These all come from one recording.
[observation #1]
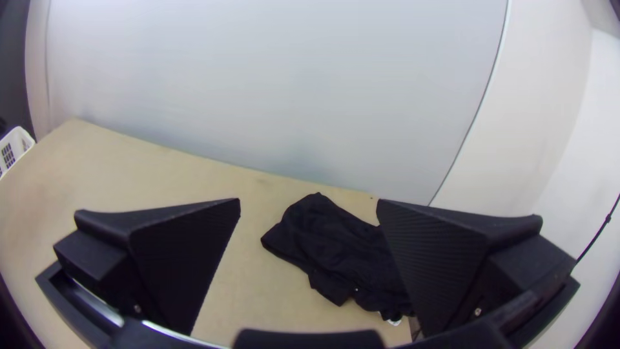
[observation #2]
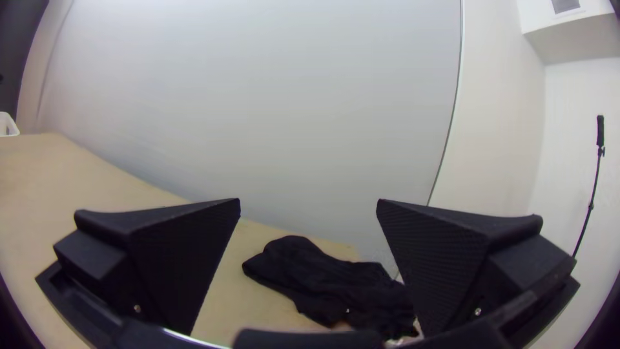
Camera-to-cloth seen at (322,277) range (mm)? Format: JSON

{"value_mm": 338}

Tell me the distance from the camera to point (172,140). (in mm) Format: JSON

{"value_mm": 567}

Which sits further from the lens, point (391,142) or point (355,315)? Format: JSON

{"value": "point (391,142)"}

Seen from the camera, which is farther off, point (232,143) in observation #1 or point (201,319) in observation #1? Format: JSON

{"value": "point (232,143) in observation #1"}

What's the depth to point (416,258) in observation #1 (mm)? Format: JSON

{"value_mm": 68}

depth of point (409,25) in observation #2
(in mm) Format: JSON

{"value_mm": 639}

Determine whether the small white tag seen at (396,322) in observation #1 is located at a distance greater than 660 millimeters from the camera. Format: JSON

{"value": false}

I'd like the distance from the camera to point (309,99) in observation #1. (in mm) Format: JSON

{"value_mm": 546}

